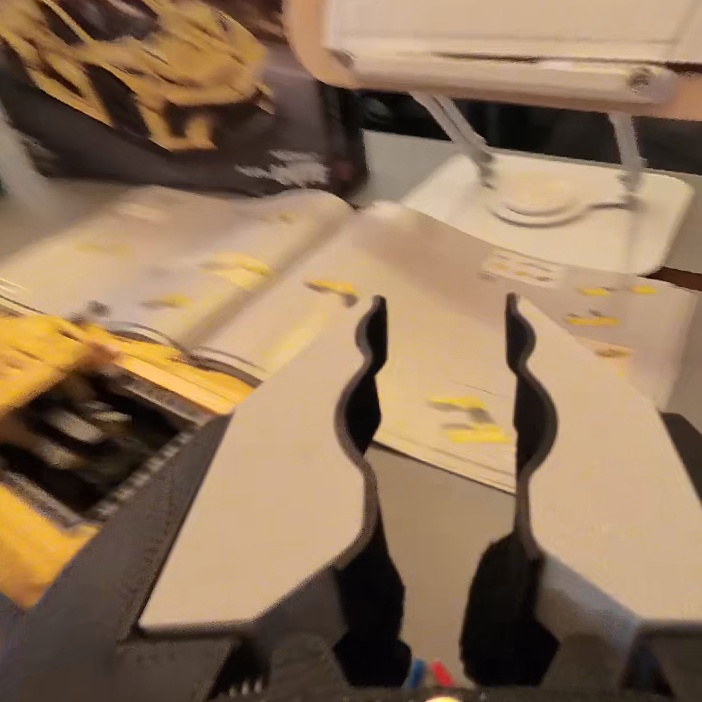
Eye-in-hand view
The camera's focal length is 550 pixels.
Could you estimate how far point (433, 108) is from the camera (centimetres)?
41.3 cm.

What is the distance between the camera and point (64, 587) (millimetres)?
74 mm.

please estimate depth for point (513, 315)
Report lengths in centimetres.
12.0 cm.

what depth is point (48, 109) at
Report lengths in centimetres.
62.0 cm.

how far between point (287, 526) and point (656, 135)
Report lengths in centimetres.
250.5 cm.

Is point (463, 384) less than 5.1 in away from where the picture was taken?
No.

